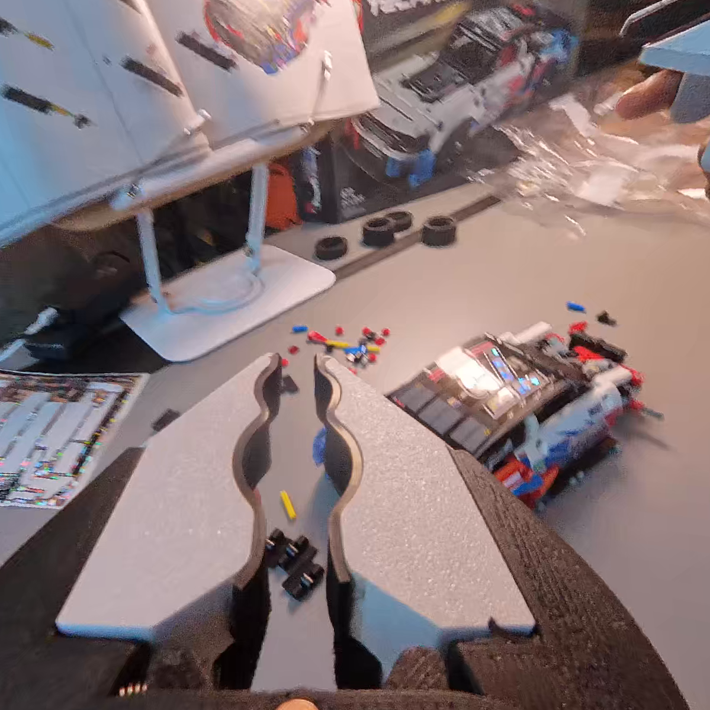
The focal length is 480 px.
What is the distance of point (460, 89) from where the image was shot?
0.690 metres

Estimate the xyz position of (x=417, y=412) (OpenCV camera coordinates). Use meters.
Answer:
(0.038, 0.039, 0.308)

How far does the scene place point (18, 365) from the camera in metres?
0.483

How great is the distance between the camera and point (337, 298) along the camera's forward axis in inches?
21.45

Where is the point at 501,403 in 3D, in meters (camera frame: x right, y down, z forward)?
(0.087, 0.032, 0.300)

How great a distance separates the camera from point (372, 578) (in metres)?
0.068

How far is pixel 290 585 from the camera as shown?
0.272 m

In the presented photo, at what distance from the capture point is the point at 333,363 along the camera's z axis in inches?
5.00

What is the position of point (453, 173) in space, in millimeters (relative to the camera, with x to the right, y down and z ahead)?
(137, -258, 754)

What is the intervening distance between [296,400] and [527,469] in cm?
19.8

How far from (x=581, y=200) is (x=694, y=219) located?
4.78 inches

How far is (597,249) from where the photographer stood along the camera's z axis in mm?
589

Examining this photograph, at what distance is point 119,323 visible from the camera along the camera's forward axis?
538 mm

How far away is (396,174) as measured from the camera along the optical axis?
70.9cm
